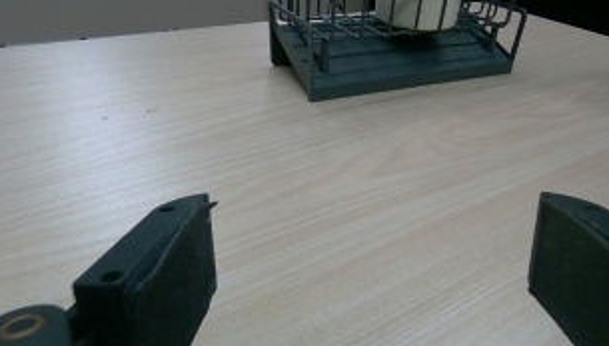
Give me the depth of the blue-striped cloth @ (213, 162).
I'd need a view that shows the blue-striped cloth, and this one doesn't.

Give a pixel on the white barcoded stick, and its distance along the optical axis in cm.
I don't see any white barcoded stick in this image.

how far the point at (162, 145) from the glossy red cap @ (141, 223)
I can't find the glossy red cap in this picture.

How far is the point at (440, 43) away from the point at (242, 5)?
About 141.7 centimetres.

Point to the basket.
(334, 51)

